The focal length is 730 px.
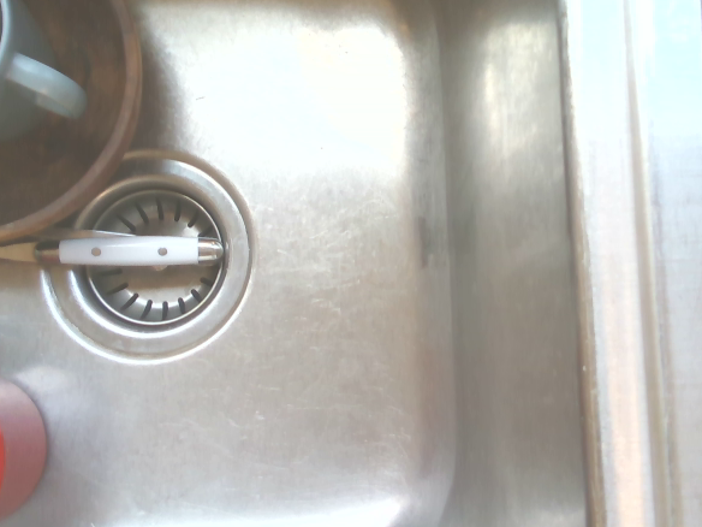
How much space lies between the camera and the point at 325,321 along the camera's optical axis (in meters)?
0.41

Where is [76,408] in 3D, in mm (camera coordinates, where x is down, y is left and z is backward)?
(79, 150, -400)

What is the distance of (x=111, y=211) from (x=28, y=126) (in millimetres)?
62

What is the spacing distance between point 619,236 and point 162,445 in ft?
0.93

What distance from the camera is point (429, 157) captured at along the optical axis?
411 millimetres

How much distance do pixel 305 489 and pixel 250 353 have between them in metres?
0.08

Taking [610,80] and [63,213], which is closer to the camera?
[610,80]

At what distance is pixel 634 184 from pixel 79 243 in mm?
294

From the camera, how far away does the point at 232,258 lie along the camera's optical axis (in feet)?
1.33

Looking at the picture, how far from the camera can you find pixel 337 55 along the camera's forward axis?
16.32 inches

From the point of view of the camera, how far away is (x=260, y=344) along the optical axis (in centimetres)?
40.5

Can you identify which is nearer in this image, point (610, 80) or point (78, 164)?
point (610, 80)

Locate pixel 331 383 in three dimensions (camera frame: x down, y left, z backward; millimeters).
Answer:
(66, 11, -404)

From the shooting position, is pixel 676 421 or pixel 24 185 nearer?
pixel 676 421

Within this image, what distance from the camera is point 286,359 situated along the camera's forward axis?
40.5 centimetres

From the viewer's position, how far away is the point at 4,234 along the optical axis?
376mm

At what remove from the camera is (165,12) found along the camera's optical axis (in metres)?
0.41

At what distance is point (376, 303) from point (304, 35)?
158 mm

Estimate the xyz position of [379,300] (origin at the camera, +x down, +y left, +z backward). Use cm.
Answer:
(2.1, -1.6, -40.9)

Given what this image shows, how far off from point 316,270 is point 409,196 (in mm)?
67

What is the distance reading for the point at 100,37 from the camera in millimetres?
391
